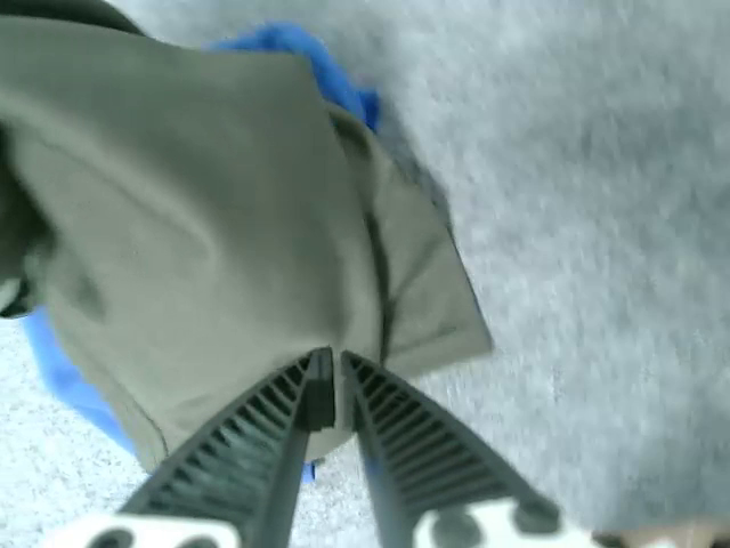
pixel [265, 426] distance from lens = 10.0cm
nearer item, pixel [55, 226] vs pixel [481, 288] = Pixel [55, 226]
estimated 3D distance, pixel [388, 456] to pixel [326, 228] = 13.0cm
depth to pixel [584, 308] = 25.3cm
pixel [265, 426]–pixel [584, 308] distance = 20.0cm
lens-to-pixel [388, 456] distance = 9.2cm
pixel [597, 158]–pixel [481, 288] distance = 8.3cm
